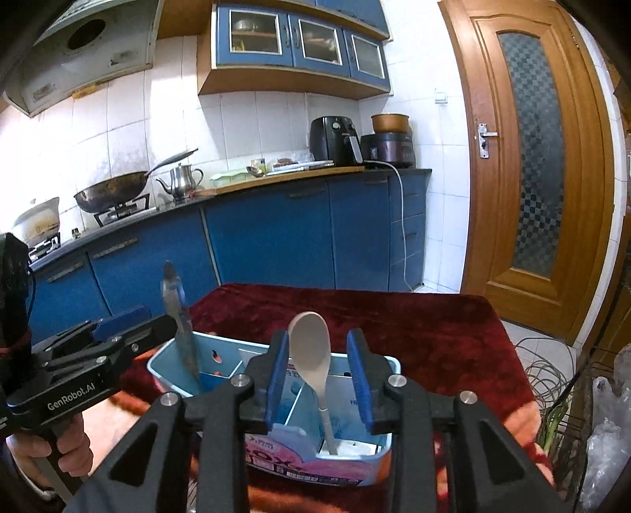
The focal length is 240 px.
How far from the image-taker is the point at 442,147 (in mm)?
1104

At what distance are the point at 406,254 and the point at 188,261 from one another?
1141 millimetres

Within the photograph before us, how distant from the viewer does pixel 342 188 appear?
0.917 metres

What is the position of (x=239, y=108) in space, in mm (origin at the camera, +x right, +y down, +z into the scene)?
(-397, -858, 994)

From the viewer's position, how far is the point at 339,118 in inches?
39.77

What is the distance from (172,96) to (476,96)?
4.829ft

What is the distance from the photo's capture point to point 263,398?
0.074 m

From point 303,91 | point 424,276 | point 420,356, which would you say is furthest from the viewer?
point 424,276

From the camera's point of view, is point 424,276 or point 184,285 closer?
point 184,285

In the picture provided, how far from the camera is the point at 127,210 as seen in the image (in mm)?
650

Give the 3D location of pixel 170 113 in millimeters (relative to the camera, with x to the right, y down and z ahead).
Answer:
(-692, -759, 803)

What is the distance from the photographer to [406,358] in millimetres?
276

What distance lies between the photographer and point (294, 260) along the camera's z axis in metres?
0.881

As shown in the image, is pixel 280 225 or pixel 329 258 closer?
pixel 280 225

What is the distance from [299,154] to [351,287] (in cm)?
81.4

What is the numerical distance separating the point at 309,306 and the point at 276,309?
5.7 centimetres

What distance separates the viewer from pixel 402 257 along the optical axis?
1.315 metres
